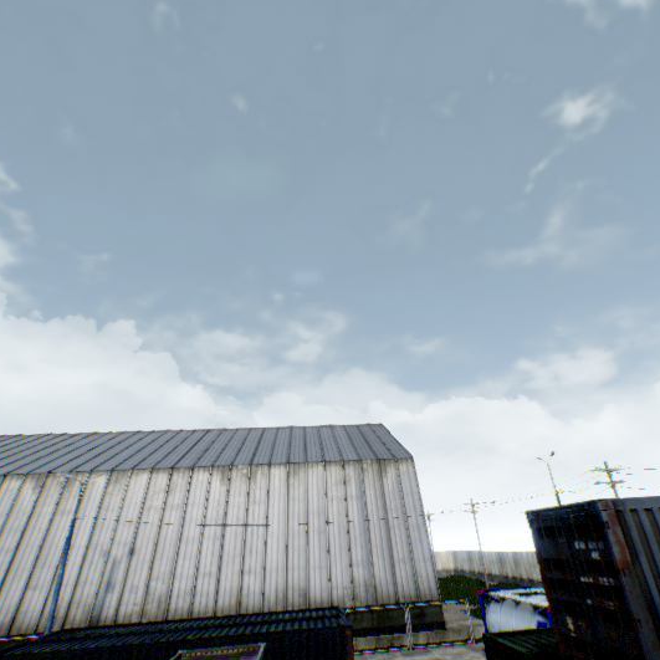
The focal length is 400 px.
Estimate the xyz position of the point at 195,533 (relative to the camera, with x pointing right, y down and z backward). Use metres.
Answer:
(-9.20, 14.25, -27.53)

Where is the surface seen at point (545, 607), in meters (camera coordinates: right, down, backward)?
(8.42, 10.95, -15.02)

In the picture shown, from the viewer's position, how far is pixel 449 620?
2653cm

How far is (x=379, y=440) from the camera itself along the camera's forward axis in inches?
1475

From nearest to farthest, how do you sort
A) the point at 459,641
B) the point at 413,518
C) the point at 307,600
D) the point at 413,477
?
the point at 459,641
the point at 307,600
the point at 413,518
the point at 413,477

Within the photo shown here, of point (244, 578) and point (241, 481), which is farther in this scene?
point (241, 481)

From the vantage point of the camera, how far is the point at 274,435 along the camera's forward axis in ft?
131

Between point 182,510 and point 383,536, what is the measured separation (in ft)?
47.4

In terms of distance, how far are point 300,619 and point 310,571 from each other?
11097mm

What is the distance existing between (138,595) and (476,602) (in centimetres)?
2931

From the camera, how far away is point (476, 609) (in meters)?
32.6

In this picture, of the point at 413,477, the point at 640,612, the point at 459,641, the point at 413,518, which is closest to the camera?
the point at 640,612

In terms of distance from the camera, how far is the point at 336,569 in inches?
1038

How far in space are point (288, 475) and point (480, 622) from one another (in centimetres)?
1612

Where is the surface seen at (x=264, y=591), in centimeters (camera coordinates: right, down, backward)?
(-419, 1696, -2543)

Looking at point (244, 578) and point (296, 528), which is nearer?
point (244, 578)

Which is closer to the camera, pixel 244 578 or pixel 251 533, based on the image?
pixel 244 578

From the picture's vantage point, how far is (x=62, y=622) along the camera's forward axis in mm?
23954

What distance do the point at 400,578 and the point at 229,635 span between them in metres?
16.1

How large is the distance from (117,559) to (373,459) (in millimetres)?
18790

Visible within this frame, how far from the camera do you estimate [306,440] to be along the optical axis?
3790 centimetres

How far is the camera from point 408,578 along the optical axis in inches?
1030

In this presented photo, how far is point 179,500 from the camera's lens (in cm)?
2897
